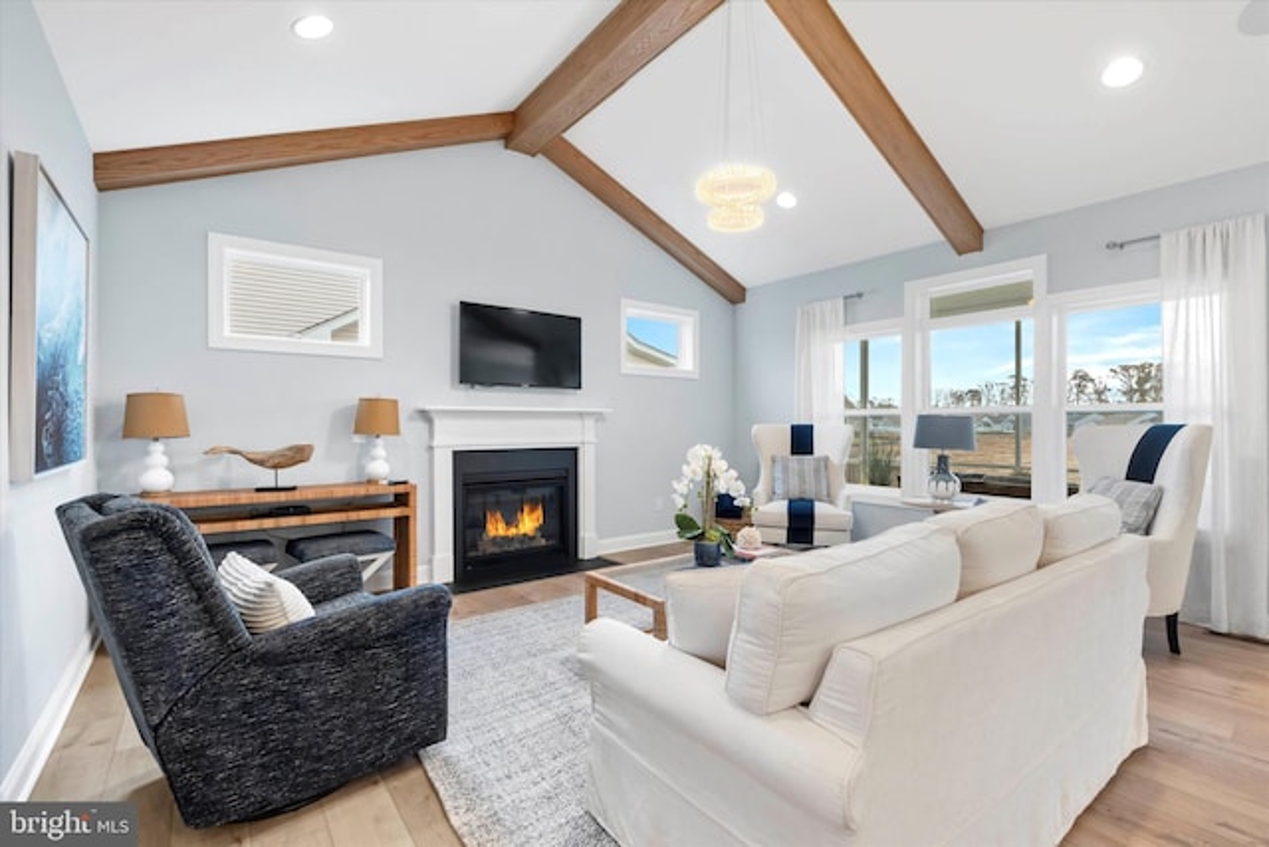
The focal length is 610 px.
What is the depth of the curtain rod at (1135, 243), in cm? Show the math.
Opposite edges: (1104, 247), (1159, 239)
True size ≈ 36.6 cm
Apparent size = √((1159 - 1104)² + (247 - 239)²) = 56 px
Distance from the camera = focal length × true size / apparent size = 610 × 36.6 / 56 = 398.7 cm
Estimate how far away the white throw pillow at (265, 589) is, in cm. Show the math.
Opposite edges: (229, 552), (277, 629)
True size ≈ 28.2 cm
Apparent size = √((277 - 229)² + (629 - 552)²) = 91 px
Distance from the camera = focal length × true size / apparent size = 610 × 28.2 / 91 = 189.0 cm
